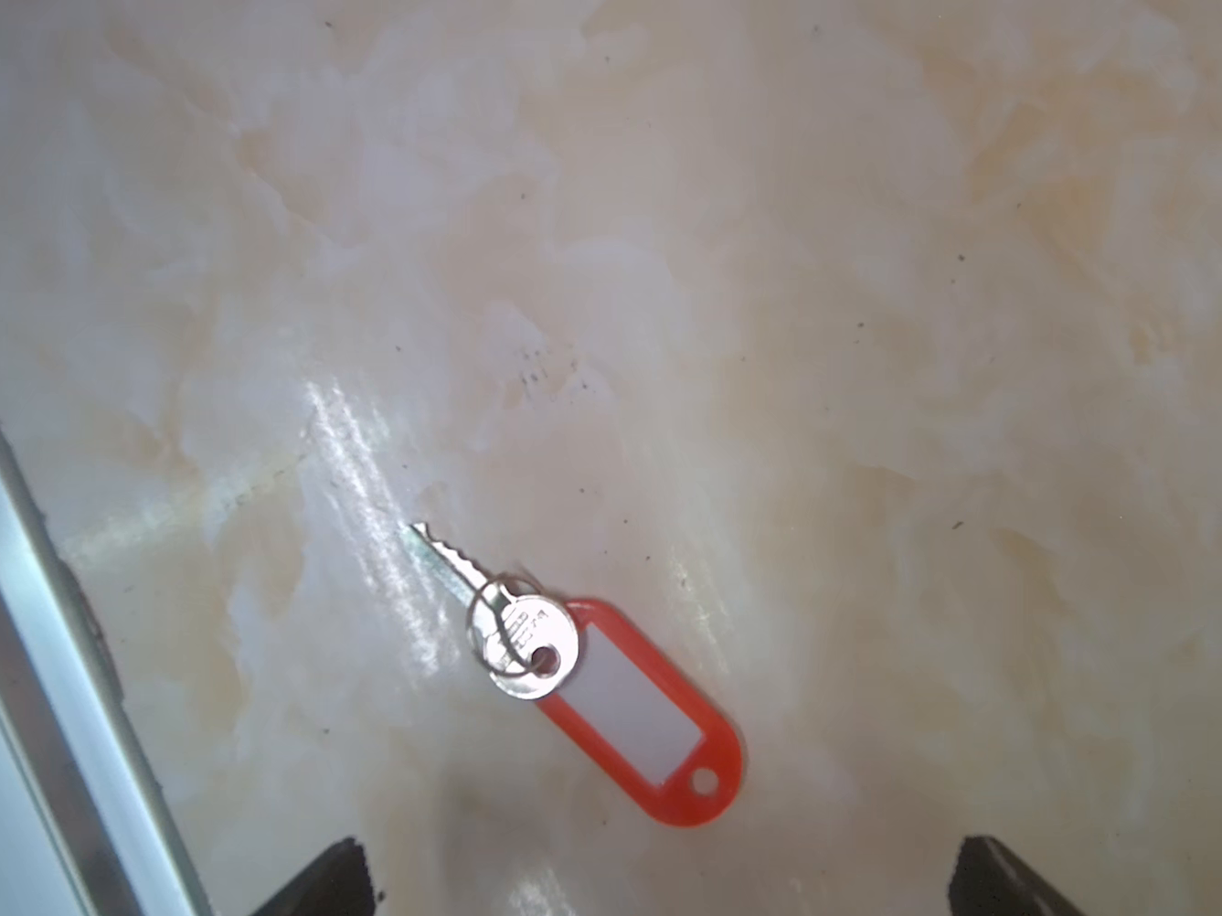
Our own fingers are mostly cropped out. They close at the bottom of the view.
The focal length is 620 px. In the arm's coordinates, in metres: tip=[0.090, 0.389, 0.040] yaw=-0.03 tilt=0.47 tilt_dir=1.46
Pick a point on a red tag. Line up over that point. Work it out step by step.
Red tag: pixel (644, 710)
Going straight down, the gripper lands at: (648, 800)
Error right in the image: about -0.001 m
Error up in the image: about 0.017 m
Image right, in the arm's axes = (cos(yaw), sin(yaw)) = (cos(-0.03), sin(-0.03)) = (1.000, -0.030)
Image up, in the arm's axes = (-sin(yaw), cos(yaw)) = (0.030, 1.000)
Move = error right * image right + error up * image up = -0.001 * (1.000, -0.030) + 0.017 * (0.030, 1.000) = (0.000, 0.017) m
New position = tip + move = (0.090, 0.389) + (0.000, 0.017) = (0.090, 0.406) m
Distance to move = sqrt(0.000^2 + 0.017^2) = 0.017 m
Lined up before moving (within 0.02 m)? 0.017 < 0.02, so yes
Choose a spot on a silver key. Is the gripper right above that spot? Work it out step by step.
Silver key: pixel (525, 642)
Going straight down, the gripper lands at: (648, 800)
Error right in the image: about -0.024 m
Error up in the image: about 0.029 m
Image right, in the arm's axes = (cos(yaw), sin(yaw)) = (cos(-0.03), sin(-0.03)) = (1.000, -0.030)
Image up, in the arm's axes = (-sin(yaw), cos(yaw)) = (0.030, 1.000)
Move = error right * image right + error up * image up = -0.024 * (1.000, -0.030) + 0.029 * (0.030, 1.000) = (-0.023, 0.030) m
New position = tip + move = (0.090, 0.389) + (-0.023, 0.030) = (0.067, 0.419) m
Distance to move = sqrt((-0.023)^2 + 0.030^2) = 0.038 m
Lined up (within 0.02 m)? 0.038 >= 0.02, so no
